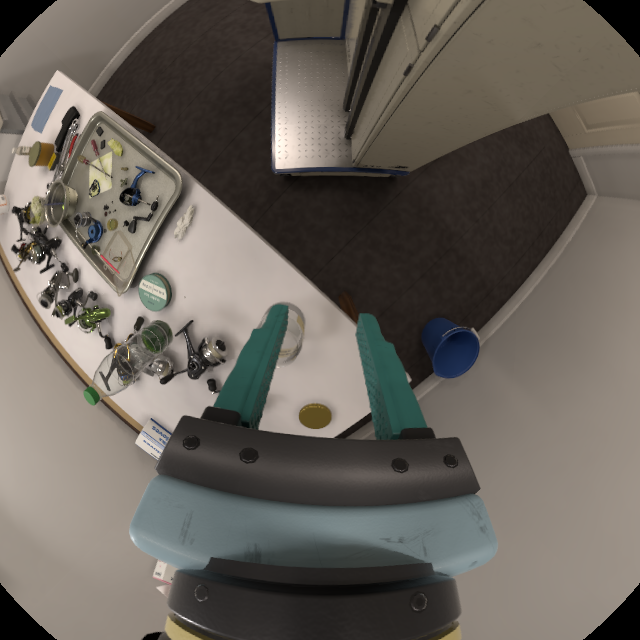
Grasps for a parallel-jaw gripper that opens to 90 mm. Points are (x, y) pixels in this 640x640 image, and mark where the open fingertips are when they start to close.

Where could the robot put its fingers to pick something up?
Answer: [[144, 205], [148, 165]]

